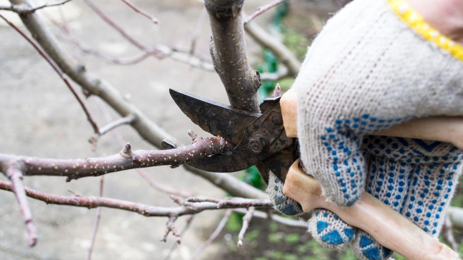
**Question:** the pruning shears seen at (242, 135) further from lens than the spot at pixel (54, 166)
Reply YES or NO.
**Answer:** YES

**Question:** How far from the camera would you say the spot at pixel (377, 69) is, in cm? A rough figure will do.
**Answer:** Roughly 34 cm

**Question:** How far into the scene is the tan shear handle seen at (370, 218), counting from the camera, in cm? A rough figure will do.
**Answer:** Roughly 39 cm

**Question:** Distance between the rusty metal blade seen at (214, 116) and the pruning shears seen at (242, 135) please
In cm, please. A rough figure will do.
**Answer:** Roughly 2 cm

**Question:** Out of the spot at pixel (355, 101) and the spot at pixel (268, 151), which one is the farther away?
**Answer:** The spot at pixel (268, 151)

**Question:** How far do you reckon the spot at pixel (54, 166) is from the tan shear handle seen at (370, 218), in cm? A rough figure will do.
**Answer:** Roughly 18 cm

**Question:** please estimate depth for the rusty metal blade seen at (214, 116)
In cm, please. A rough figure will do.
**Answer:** Roughly 42 cm

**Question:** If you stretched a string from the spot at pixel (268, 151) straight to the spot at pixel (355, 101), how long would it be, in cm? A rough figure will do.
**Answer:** Roughly 9 cm

